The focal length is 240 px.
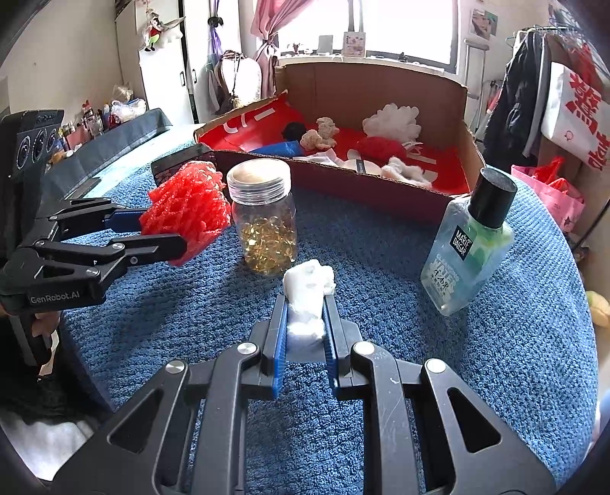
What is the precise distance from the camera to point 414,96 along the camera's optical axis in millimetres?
323

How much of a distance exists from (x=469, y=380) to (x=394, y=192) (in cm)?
16.9

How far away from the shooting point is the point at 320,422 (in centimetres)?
10.1

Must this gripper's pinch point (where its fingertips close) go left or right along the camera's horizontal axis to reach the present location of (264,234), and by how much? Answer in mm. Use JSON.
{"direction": "left", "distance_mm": 27}

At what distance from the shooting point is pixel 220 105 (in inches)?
62.15

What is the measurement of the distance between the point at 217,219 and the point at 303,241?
0.252 ft

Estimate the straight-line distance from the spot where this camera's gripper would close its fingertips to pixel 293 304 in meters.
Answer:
0.022

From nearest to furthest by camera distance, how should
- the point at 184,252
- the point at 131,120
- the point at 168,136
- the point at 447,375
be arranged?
the point at 447,375
the point at 184,252
the point at 168,136
the point at 131,120

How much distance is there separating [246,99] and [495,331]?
2054mm

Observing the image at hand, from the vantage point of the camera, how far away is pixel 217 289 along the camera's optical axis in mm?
170

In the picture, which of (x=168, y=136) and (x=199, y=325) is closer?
(x=199, y=325)

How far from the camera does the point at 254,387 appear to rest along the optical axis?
2.45 inches

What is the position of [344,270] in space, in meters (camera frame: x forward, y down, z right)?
(0.180, 0.021, 0.032)

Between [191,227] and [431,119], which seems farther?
[431,119]

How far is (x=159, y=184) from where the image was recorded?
19.4 cm

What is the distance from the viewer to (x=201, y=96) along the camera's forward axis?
4.842 feet

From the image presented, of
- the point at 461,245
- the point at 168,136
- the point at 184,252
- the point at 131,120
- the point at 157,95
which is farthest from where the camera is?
the point at 157,95

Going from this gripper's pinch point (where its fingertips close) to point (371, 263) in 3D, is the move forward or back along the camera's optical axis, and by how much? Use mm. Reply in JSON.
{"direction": "forward", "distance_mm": 55}

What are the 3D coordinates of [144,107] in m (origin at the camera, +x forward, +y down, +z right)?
(1.068, -0.872, -1.017)

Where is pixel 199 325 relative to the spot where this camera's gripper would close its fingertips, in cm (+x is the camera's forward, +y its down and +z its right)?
(1.8, 2.1, -7.4)

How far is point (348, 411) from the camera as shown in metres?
0.105

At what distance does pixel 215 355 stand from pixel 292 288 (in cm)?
7.3

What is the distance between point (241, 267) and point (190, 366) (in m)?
0.121

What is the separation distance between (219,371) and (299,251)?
141mm

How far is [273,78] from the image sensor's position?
5.776 feet

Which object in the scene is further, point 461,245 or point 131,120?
point 131,120

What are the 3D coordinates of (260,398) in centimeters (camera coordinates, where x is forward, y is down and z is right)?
(6.3, 4.9, -1.4)
